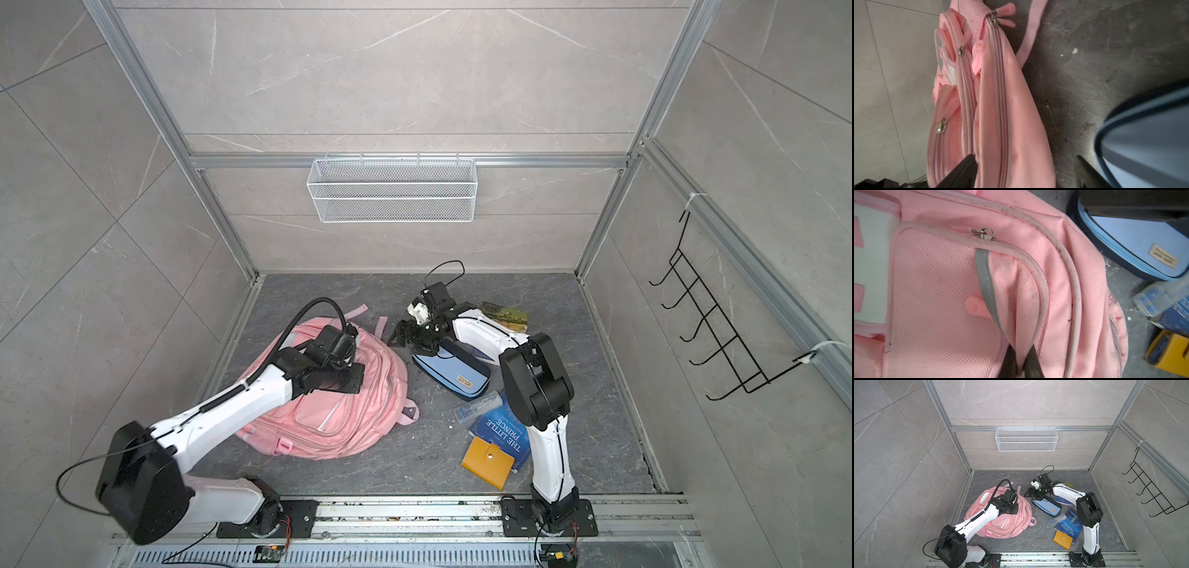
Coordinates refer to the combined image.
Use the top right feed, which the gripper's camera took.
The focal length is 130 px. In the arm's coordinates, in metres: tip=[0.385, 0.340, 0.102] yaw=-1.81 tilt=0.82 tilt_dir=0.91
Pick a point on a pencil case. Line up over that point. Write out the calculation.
Pencil case: at (1162, 141)
Spot straight below the gripper: (1073, 123)
Gap right in the image ≈ 0.070 m
Gap up in the image ≈ 0.025 m (measured parallel to the ground, though from here the point appears below the landing spot)
Image right, in the arm's axes = (cos(yaw), sin(yaw)) = (cos(-1.81), sin(-1.81)) = (-0.237, -0.972)
Image up, in the arm's axes = (-sin(yaw), cos(yaw)) = (0.972, -0.237)
Move = gap right · image right + gap up · image up = 0.070 · (-0.237, -0.972) + 0.025 · (0.972, -0.237) = (0.008, -0.074) m
New position = tip + move = (0.385, 0.340) + (0.008, -0.074) = (0.393, 0.266) m
Distance to move = √(0.008² + (-0.074)²) = 0.074 m
Lined up already (within 0.02 m)? 0.074 ≥ 0.02, so no
